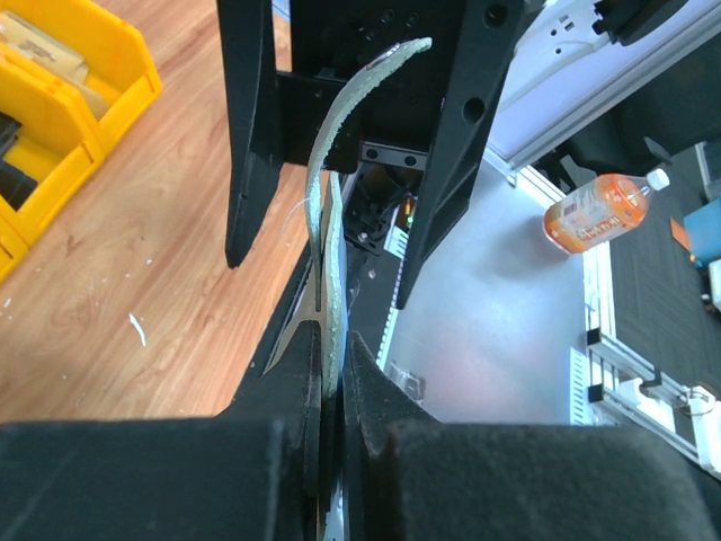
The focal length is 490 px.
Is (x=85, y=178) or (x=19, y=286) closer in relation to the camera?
(x=19, y=286)

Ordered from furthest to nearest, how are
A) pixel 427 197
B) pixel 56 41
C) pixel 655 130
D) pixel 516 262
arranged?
pixel 655 130, pixel 516 262, pixel 56 41, pixel 427 197

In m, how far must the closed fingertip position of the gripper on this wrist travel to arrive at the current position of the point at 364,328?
0.443

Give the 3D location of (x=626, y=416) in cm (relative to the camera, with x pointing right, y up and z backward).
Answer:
(43.0, -23.6, -79.9)

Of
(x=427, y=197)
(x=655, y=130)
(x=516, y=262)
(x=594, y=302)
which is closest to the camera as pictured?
(x=427, y=197)

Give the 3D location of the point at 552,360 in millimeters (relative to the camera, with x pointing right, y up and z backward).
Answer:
(303, -142, -781)

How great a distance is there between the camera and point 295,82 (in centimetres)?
21.3

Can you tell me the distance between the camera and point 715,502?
84.1cm

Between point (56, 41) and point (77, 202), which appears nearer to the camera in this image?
point (77, 202)

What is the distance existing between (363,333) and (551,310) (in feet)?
1.334

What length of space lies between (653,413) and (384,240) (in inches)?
23.60

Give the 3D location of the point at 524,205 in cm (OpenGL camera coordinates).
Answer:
(30.6, 12.1, -92.8)

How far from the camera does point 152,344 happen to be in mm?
444

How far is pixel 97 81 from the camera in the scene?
52.4 centimetres

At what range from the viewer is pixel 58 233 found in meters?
0.436

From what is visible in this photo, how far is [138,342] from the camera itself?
438 millimetres

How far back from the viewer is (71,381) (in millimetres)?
395

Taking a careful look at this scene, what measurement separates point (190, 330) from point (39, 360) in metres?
0.130

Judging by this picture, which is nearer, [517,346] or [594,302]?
[517,346]

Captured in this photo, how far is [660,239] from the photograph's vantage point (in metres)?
3.611

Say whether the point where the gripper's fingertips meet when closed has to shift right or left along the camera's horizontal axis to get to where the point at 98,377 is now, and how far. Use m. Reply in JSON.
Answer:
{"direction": "left", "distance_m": 0.219}

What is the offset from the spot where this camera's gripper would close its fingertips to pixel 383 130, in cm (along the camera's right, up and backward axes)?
(1.9, 8.8, -9.0)

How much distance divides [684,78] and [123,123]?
8.930ft

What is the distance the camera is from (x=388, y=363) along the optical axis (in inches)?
23.27

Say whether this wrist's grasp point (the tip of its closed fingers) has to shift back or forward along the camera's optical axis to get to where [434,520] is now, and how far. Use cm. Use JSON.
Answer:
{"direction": "back", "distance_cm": 11.6}

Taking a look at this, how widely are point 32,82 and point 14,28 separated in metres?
0.141

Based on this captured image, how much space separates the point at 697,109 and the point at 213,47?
2429 millimetres
